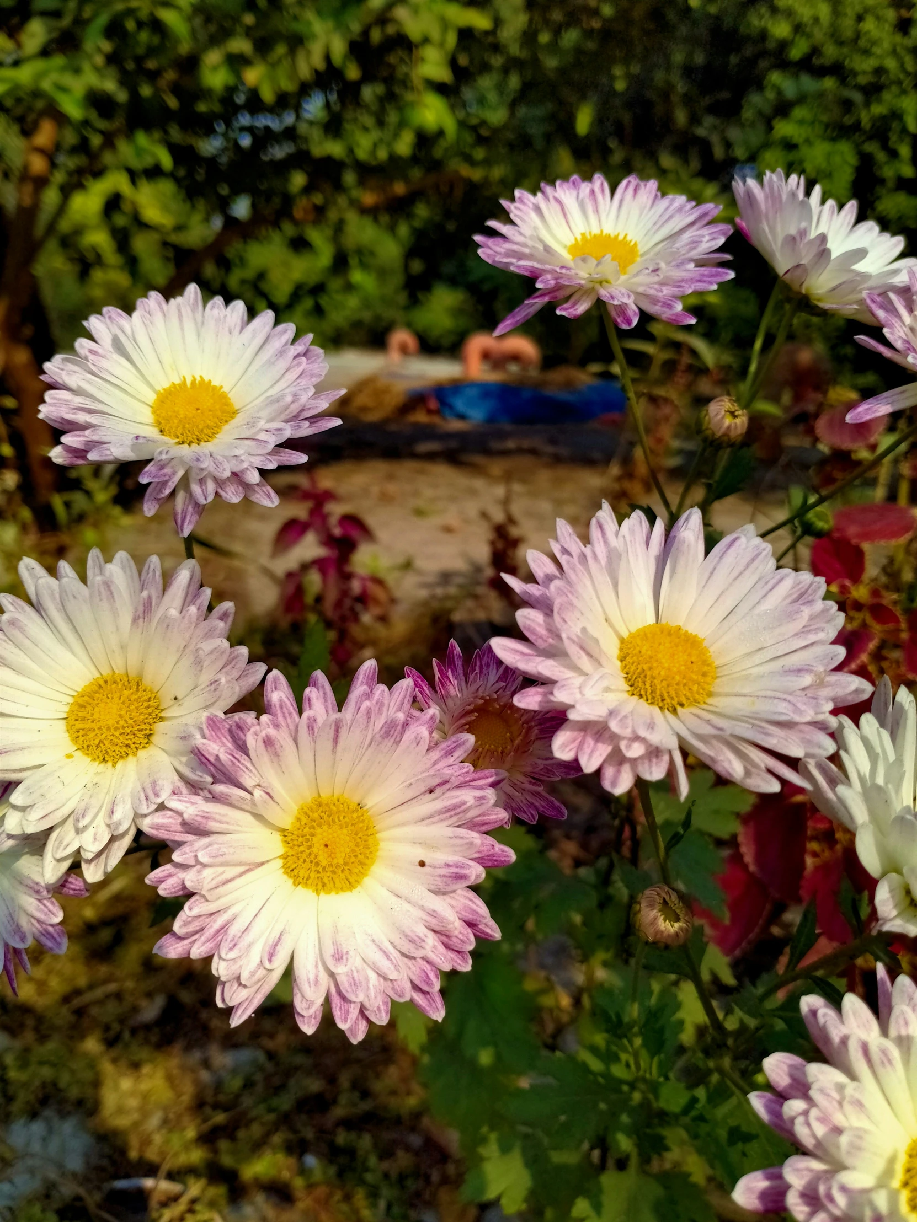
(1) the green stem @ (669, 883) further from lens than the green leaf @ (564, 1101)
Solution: no
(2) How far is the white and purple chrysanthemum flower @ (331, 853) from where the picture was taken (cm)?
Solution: 19.6 cm
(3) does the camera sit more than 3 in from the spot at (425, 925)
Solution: yes
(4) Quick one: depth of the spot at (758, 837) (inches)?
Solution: 11.8 in
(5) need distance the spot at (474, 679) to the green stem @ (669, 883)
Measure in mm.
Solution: 55 mm
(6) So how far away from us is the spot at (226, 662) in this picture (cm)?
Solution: 19.6 cm
